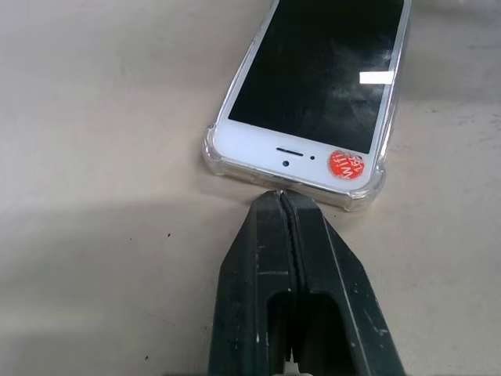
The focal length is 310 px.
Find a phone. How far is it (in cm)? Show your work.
Pixel: (303, 123)
Endpoints: (232, 81), (395, 107)
Apparent size = √((395 − 232)² + (107 − 81)²) = 165 px
Physical size ≈ 6.0 cm
Distance = focal length × physical size ÷ apparent size = 310 × 6.0 ÷ 165 = 11.3 cm
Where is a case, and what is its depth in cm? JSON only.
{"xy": [348, 200], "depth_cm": 9.9}
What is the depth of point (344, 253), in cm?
6.6
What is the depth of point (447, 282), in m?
0.092
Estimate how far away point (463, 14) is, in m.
0.133
